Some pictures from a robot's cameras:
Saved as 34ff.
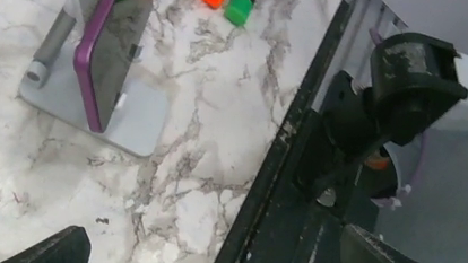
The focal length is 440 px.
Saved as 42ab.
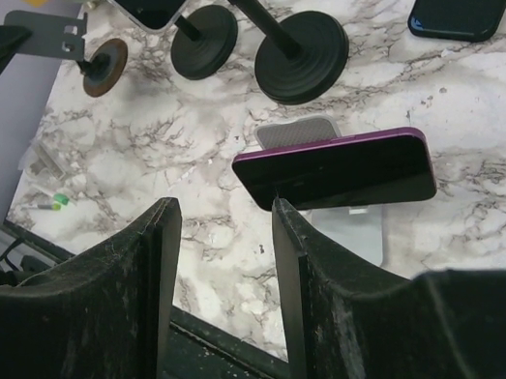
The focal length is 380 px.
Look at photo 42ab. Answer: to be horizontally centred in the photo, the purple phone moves left.
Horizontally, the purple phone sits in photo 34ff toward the left.
